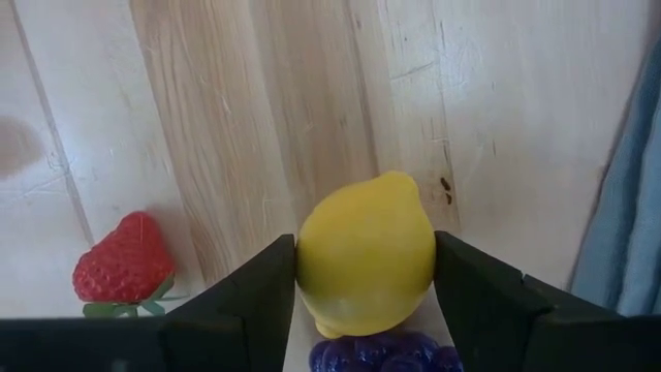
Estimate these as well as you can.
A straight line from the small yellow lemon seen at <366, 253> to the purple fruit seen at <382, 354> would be 0.049 metres long.
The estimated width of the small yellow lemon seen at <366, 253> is 0.042 metres.
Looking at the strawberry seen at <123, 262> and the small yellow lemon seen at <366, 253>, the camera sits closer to the small yellow lemon.
